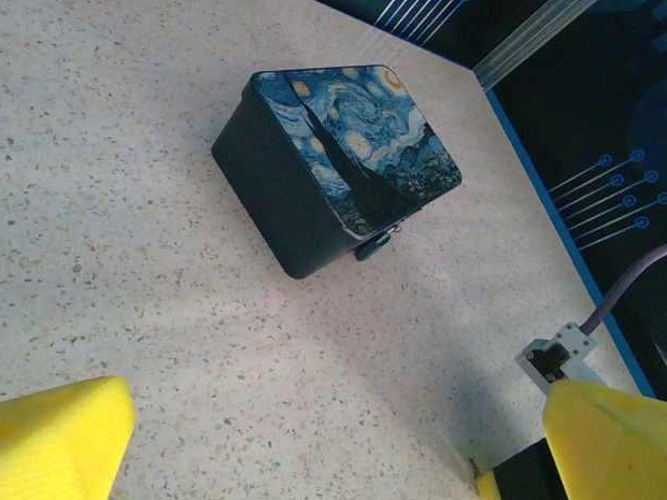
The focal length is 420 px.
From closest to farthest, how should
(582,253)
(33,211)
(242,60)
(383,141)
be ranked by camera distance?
(33,211), (383,141), (242,60), (582,253)

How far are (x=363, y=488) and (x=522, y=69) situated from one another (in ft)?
2.493

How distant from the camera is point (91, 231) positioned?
9.37 inches

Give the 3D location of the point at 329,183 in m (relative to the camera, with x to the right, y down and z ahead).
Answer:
(-0.002, -0.042, 0.261)

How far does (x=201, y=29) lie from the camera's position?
14.55 inches

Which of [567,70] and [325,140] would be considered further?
[567,70]

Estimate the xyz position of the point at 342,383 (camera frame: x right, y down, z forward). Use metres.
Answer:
(0.006, 0.093, 0.293)

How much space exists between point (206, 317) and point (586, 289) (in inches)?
22.87

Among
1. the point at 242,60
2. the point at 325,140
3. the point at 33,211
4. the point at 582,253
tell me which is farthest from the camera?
the point at 582,253

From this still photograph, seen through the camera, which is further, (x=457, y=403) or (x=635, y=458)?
(x=457, y=403)

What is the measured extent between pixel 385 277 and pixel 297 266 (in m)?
0.101

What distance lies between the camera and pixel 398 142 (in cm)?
33.2

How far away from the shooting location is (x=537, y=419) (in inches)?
16.01

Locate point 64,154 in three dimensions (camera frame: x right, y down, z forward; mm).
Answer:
(-162, -58, 248)

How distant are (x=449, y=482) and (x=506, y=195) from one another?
41.2cm

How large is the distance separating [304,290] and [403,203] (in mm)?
96

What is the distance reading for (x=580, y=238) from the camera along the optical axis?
688mm

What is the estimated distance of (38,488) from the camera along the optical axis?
0.218 ft

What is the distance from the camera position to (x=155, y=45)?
1.080 feet

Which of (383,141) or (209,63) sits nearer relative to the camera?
(383,141)

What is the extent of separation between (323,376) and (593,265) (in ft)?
1.907

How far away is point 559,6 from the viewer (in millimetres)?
678

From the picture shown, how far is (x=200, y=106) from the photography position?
0.329m
